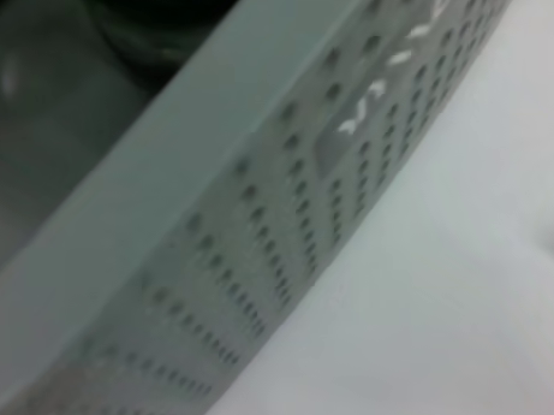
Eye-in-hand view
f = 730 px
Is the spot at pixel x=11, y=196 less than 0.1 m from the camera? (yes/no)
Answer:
no
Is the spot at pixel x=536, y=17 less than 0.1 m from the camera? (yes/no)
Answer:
no
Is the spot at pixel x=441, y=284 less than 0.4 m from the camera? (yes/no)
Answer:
yes
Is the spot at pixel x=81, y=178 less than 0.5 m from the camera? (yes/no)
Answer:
yes
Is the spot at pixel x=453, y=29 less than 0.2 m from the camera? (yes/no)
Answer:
yes
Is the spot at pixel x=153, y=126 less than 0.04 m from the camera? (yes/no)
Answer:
no
